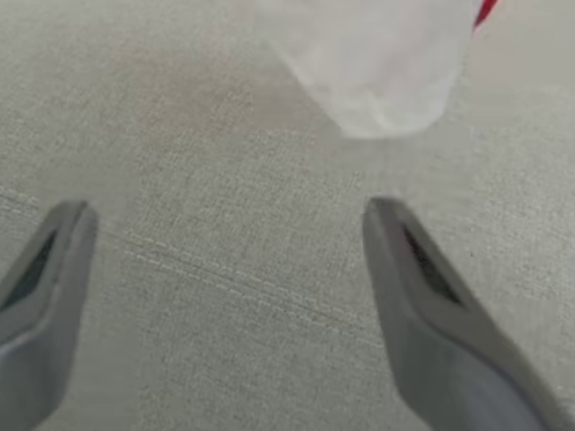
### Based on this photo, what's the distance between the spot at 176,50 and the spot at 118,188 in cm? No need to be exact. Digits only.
12

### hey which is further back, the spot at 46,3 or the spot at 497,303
spot at 46,3

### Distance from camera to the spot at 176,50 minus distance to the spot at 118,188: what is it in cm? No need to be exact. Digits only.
8

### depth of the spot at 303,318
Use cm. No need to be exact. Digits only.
30

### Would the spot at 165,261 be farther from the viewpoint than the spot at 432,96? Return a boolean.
true

